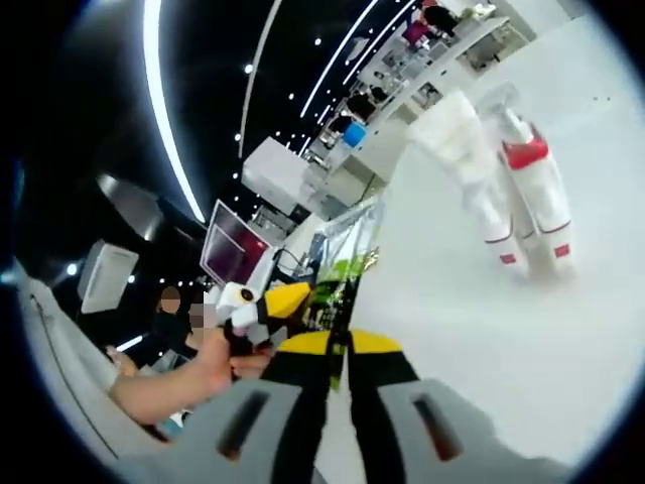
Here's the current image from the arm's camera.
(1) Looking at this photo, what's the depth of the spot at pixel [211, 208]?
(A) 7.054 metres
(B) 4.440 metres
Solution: B
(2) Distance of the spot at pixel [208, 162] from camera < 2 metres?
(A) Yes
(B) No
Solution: B
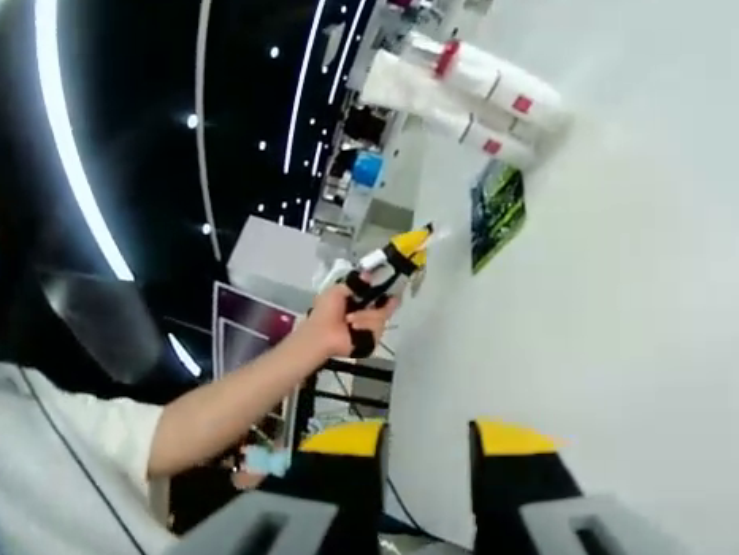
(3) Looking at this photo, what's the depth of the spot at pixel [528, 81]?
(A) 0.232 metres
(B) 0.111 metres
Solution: A
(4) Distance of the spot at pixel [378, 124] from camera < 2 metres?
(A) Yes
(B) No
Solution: B
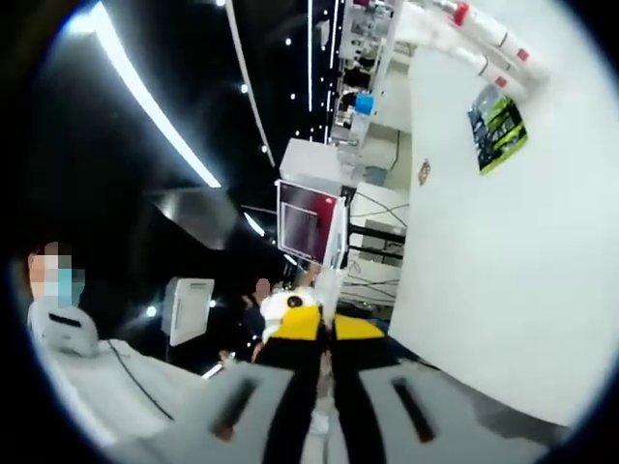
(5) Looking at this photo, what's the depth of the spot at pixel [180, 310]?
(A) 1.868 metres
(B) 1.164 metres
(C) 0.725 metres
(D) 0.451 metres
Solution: A
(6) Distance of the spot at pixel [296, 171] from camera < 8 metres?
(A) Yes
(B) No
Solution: A
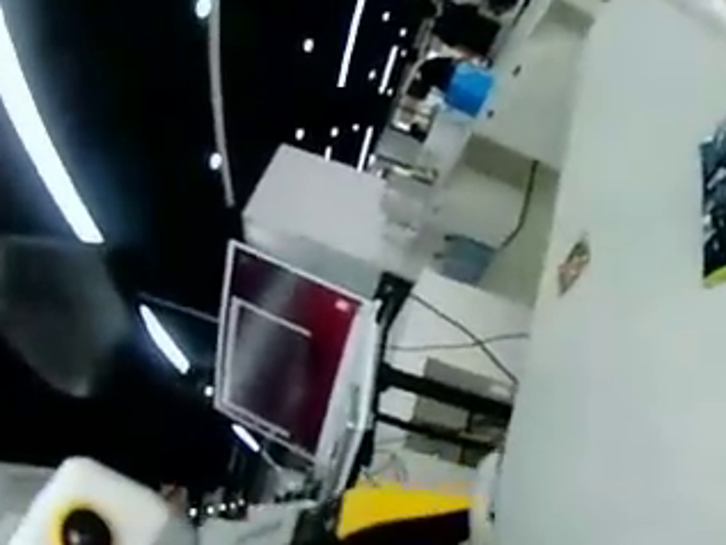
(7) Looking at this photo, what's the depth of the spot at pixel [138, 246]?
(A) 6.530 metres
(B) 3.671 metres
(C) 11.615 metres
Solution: B
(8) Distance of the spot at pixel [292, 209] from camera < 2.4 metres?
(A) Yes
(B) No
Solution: B
